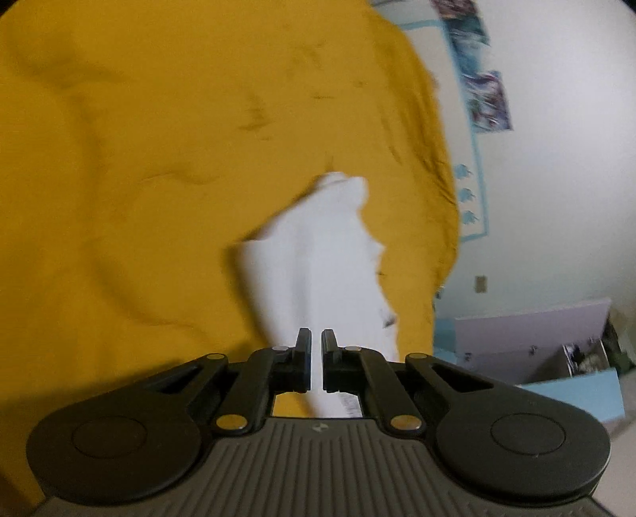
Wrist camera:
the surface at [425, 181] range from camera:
151 centimeters
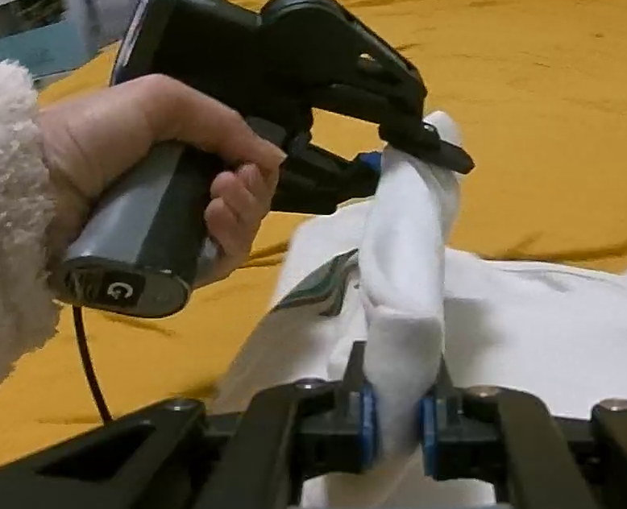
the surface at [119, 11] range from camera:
224 centimeters
